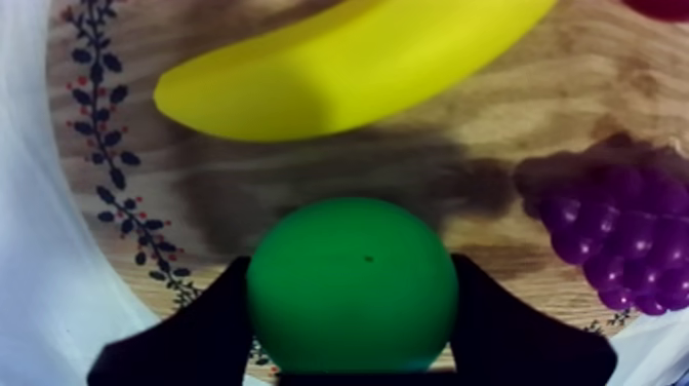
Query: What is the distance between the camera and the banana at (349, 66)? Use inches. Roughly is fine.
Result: Approximately 3 in
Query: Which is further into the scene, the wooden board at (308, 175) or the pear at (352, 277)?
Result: The wooden board
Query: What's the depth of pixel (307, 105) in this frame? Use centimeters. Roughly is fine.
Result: Approximately 9 cm
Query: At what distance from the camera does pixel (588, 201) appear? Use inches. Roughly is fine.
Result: Approximately 5 in
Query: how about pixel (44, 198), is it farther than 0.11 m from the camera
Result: Yes
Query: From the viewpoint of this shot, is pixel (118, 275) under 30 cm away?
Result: Yes
